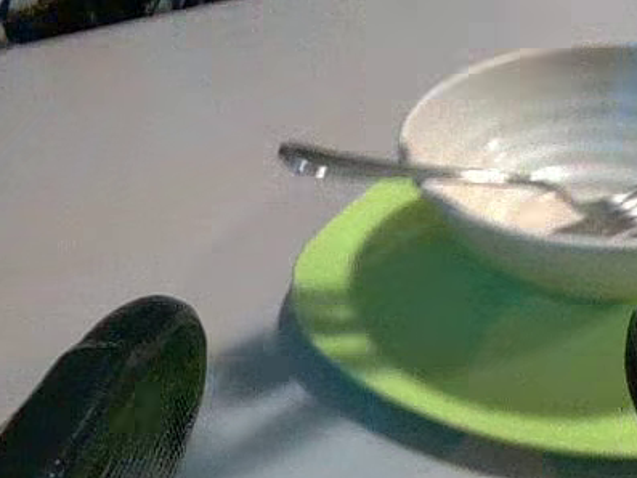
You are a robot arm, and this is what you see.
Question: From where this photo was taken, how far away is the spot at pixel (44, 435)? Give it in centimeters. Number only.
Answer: 6.5

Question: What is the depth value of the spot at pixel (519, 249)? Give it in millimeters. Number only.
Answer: 190

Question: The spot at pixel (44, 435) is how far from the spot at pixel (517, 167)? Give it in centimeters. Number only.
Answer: 24.5

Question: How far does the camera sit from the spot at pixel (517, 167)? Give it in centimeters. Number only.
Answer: 27.6

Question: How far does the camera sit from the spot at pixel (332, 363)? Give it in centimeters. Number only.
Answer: 22.8

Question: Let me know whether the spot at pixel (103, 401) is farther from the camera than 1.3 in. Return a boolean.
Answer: true

